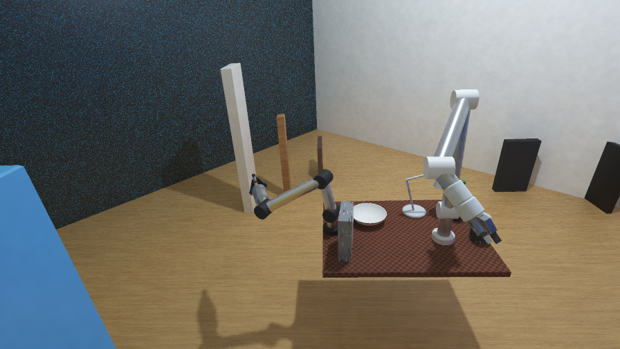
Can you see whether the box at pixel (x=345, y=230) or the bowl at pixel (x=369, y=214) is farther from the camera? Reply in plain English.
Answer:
Farther: the bowl
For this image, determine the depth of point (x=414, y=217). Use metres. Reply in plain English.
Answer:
Close to 1.70 metres.
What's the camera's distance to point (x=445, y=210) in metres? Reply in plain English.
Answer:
About 1.44 metres.
